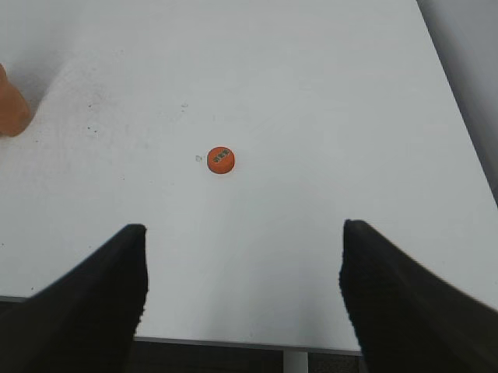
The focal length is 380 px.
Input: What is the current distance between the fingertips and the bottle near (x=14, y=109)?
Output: 0.385 meters
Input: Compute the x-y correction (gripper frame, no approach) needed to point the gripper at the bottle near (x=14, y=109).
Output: 0.238 meters left / 0.033 meters down
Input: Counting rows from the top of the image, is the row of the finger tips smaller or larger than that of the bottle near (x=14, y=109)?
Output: larger
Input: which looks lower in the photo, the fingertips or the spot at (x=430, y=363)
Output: the spot at (x=430, y=363)
